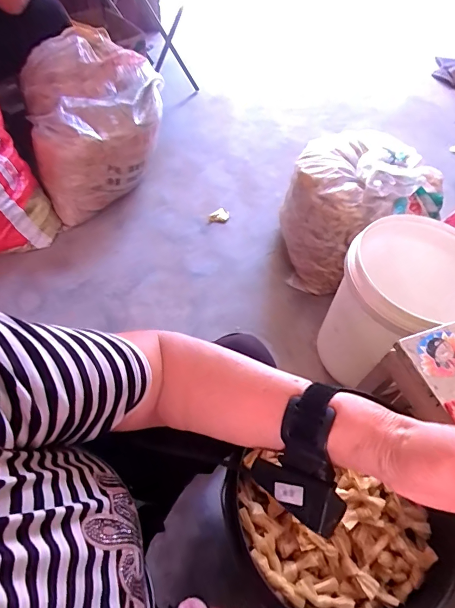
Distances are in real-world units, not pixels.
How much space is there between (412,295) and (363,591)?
59.3 cm

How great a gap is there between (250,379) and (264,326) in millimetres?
875

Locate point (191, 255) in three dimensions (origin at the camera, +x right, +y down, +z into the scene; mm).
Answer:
(-111, -150, 1227)

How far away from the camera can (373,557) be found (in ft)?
1.726

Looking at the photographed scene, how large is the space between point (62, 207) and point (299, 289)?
0.759m

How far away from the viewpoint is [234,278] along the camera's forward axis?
3.773 ft

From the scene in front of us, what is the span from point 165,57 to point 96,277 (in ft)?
3.359

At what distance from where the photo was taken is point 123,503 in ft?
1.026

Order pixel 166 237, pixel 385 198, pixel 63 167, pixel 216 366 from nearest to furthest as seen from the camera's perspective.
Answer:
pixel 216 366
pixel 385 198
pixel 63 167
pixel 166 237

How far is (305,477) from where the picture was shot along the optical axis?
0.289 meters

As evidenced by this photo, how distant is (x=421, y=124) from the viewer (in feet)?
5.862

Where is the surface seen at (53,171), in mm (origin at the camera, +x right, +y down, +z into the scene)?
(-489, -373, 1106)

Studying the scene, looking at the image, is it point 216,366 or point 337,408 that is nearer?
point 337,408

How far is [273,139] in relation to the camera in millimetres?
1587

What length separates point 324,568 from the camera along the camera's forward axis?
53.1 cm

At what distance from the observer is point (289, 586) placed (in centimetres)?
50.0

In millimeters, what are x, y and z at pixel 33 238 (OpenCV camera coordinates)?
(-551, -186, 1121)

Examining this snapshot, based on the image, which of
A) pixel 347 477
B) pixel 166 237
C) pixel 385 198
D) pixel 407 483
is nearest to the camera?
pixel 407 483

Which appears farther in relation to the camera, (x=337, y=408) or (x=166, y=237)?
(x=166, y=237)

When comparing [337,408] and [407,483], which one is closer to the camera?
[407,483]

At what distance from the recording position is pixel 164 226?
1.246 m

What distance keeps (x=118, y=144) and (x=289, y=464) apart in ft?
3.655

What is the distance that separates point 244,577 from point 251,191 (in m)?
1.144
